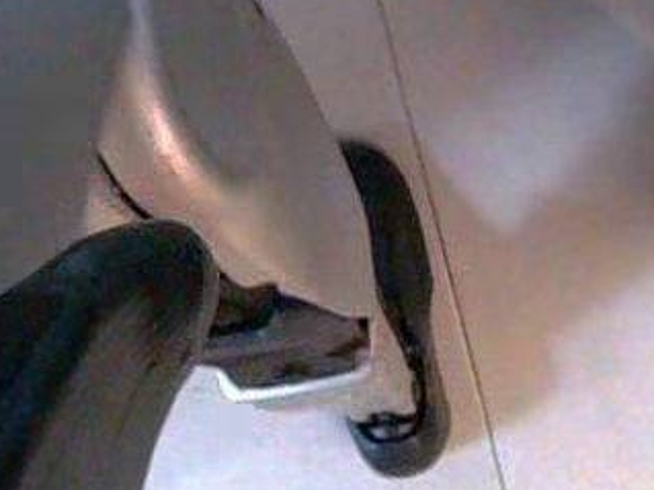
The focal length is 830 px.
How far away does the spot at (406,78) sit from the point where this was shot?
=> Depth: 0.532 m.
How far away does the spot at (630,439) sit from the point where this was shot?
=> Depth: 0.520 m.
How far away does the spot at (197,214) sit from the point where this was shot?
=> Depth: 0.173 m.
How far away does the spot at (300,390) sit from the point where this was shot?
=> Depth: 0.327 m.
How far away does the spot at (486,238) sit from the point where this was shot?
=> Depth: 0.529 m.
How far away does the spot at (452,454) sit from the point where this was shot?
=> Depth: 0.537 m.
